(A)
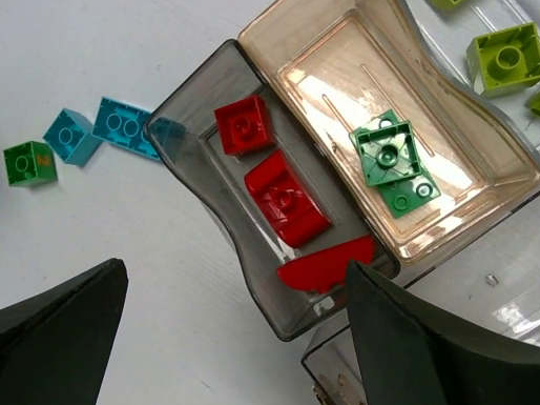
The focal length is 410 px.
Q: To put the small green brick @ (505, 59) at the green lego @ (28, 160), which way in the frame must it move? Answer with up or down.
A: down
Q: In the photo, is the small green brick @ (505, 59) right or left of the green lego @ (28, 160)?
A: right
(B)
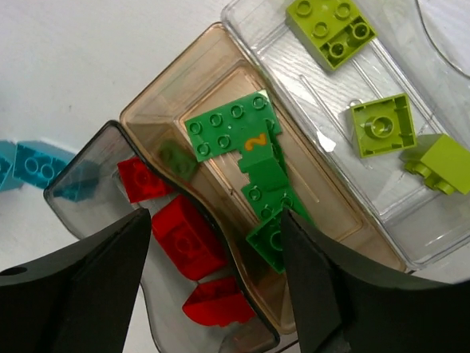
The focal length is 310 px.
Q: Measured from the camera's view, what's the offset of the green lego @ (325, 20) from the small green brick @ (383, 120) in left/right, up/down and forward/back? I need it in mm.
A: 36 mm left, 58 mm up, 4 mm back
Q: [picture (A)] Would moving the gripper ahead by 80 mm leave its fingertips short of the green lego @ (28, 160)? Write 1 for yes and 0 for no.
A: 1
